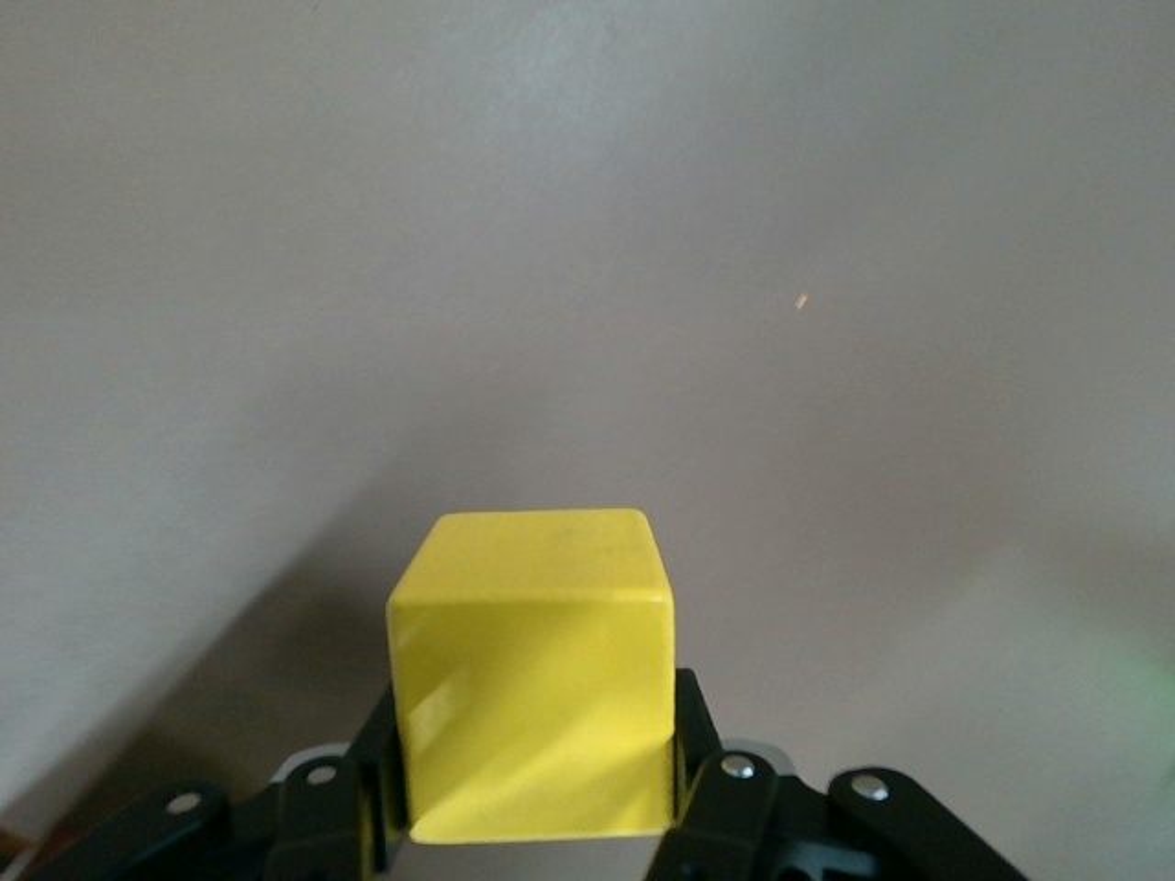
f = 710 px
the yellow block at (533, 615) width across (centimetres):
5.1
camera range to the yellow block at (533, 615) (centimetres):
12.8
